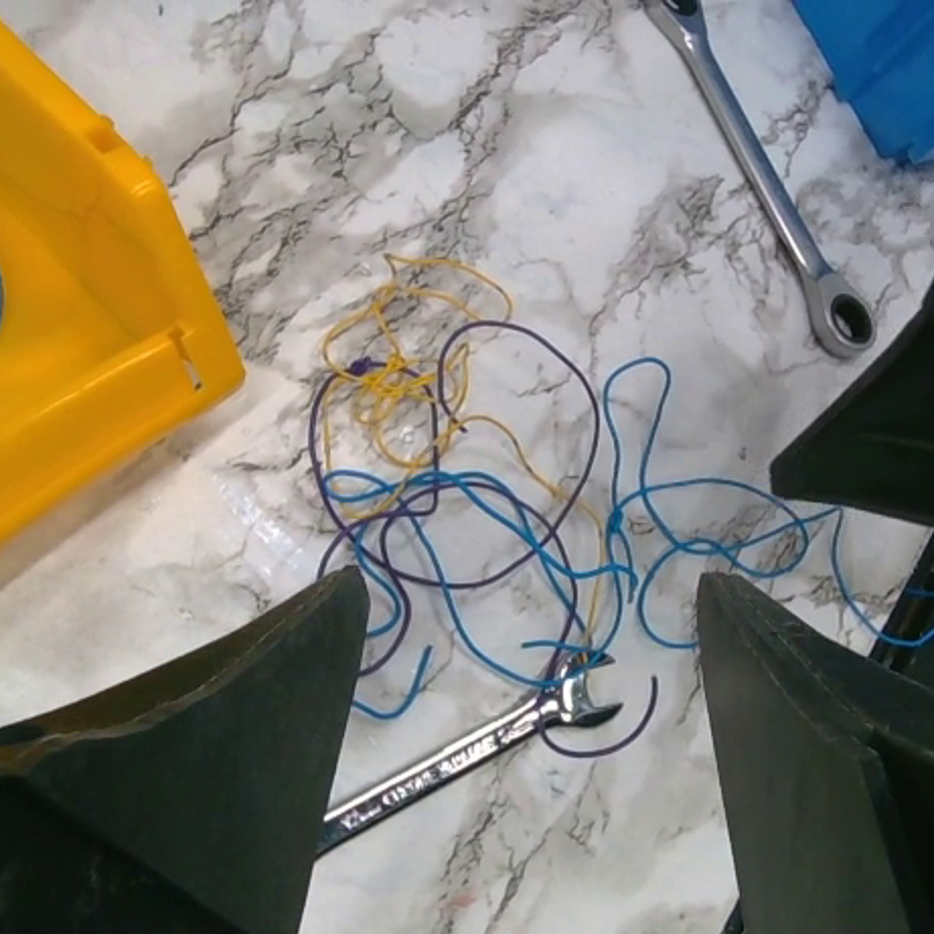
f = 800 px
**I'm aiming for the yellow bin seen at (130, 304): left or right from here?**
left

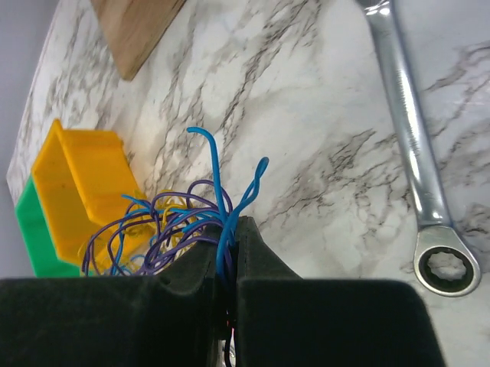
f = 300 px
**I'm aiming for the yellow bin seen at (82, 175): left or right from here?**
left

